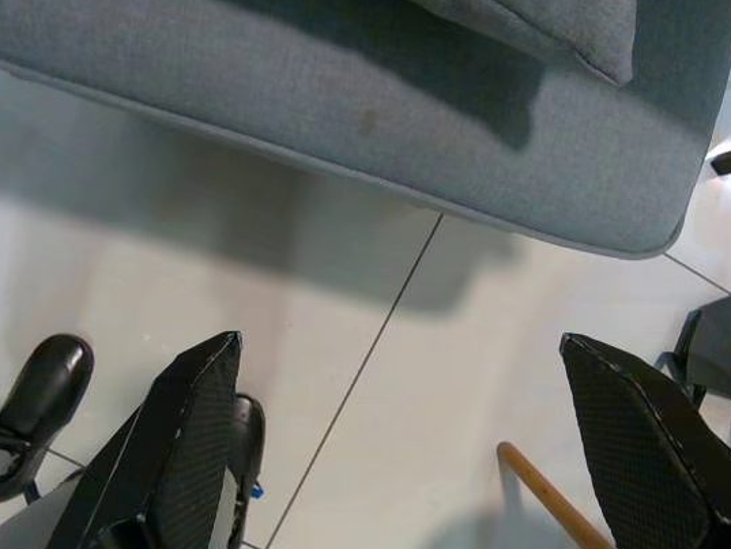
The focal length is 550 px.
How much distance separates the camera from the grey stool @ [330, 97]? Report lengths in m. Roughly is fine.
approximately 0.30 metres
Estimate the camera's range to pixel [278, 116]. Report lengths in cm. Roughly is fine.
approximately 30 centimetres
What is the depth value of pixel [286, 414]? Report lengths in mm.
approximately 649 millimetres
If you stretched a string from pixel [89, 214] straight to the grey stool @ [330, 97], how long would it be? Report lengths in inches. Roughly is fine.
approximately 17 inches
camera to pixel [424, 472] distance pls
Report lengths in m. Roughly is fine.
approximately 0.69 metres
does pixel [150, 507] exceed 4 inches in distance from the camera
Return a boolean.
false
